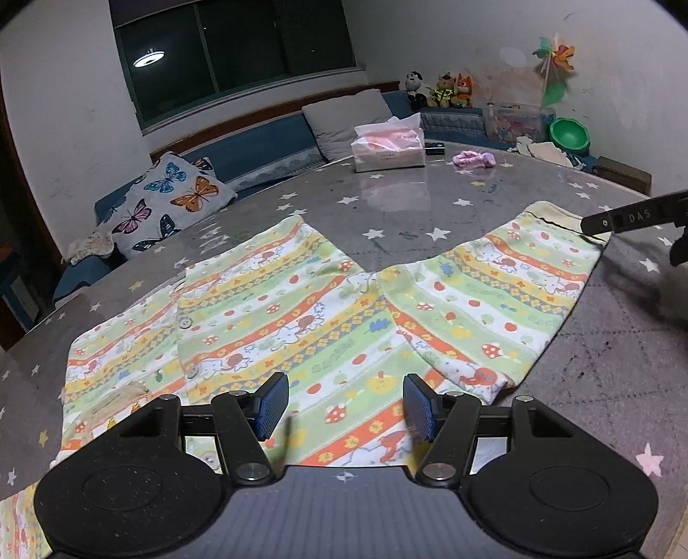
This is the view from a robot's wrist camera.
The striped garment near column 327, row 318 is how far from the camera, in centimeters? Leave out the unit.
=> 24.6
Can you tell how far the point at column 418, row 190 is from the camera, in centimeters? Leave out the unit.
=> 42.4
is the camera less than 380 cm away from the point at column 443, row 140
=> yep
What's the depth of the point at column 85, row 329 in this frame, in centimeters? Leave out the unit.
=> 33.3
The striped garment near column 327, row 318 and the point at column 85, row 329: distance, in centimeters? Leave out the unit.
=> 35.6
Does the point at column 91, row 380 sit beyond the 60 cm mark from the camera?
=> nope
